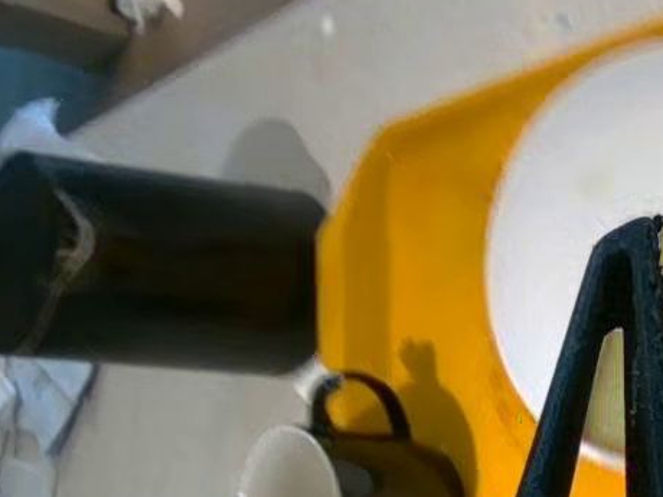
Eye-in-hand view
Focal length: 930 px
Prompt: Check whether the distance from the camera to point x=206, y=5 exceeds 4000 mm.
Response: Nope

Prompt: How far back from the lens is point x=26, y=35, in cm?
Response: 293.0 cm

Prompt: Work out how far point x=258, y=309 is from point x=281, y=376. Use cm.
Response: 6.8 cm

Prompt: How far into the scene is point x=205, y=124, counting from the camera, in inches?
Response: 31.1 in

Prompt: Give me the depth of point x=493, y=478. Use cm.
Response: 50.4 cm

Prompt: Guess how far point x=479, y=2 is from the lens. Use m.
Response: 0.551 m

